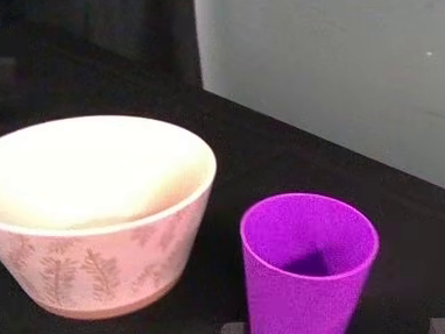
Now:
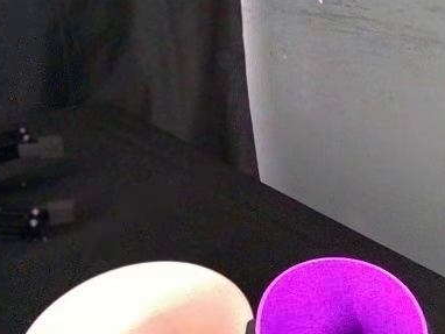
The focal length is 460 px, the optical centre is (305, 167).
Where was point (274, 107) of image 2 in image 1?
[222, 43]
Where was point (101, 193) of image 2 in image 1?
[40, 95]
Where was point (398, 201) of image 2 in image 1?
[346, 135]
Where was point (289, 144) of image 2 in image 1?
[237, 82]
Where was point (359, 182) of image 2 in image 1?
[307, 117]
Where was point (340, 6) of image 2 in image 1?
out of view
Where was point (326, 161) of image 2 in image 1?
[275, 97]
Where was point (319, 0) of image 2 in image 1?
out of view
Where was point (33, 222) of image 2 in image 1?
out of view
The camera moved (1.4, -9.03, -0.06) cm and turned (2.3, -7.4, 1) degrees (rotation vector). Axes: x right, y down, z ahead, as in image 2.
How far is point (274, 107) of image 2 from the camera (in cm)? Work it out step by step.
Same point in image 1: (222, 43)
Lens distortion: small
With the camera's turn undone = (222, 43) rotated by (-2.3, 7.4, -1) degrees = (281, 65)
Parallax in y = 65 − 107 = -42 px
Pixels from centre = 65 − 167 = -102 px
Depth = (focal length × move down − pixels from centre × move ahead) ÷ parallax = (460 × (-9.03) − (-102) × (-0.06)) ÷ (-42) = (-4153.8 − 6.12) ÷ (-42) = -4159.92 ÷ (-42) = 99.0 cm
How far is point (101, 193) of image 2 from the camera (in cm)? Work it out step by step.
Same point in image 1: (40, 95)
Lens distortion: small
With the camera's turn undone = (40, 95) rotated by (-2.3, 7.4, -1) degrees = (114, 121)
Parallax in y = 121 − 193 = -72 px
Pixels from centre = 121 − 167 = -46 px
Depth = (focal length × move down − pixels from centre × move ahead) ÷ parallax = (460 × (-9.03) − (-46) × (-0.06)) ÷ (-72) = (-4153.8 − 2.76) ÷ (-72) = -4156.56 ÷ (-72) = 57.7 cm
